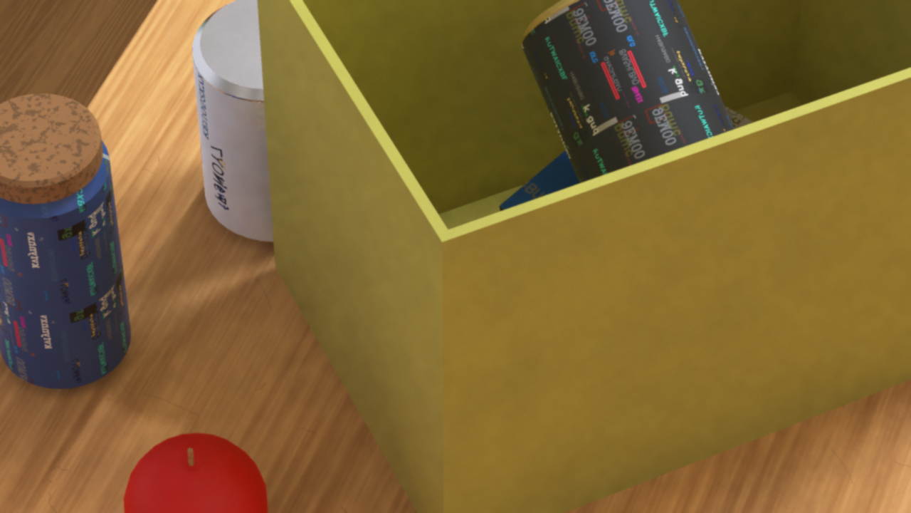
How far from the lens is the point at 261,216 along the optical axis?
1.524m

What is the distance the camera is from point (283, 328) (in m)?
1.506

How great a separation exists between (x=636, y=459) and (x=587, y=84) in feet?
0.612

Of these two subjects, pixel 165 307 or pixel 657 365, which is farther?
pixel 165 307

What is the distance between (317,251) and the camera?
4.738ft

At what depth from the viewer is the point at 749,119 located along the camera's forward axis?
1598mm

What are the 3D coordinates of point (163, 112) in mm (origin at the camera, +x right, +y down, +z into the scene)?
(-154, -76, 1605)

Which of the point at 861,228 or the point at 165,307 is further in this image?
the point at 165,307

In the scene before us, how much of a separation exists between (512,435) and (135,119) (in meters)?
0.340

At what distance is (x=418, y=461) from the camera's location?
1397 millimetres

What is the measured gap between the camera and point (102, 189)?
139.6cm

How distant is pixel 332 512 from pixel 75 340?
0.148m

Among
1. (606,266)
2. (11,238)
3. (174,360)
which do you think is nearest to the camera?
(606,266)

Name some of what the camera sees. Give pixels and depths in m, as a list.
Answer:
- can (622, 81): 1.352 m

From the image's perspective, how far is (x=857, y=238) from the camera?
4.525 feet

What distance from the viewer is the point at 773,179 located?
1320 millimetres

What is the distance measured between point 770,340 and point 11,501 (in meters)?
0.365

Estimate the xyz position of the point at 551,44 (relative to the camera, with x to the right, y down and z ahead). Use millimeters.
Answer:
(43, -95, 1368)
